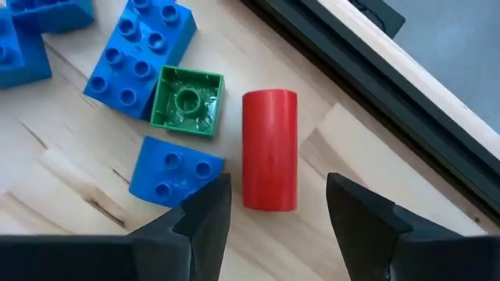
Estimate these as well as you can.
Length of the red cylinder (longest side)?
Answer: Around 0.059 meters long.
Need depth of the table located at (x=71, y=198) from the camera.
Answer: 0.143 meters.
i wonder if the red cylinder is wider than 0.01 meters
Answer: Yes.
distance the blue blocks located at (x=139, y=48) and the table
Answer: About 0.094 meters, straight-line.
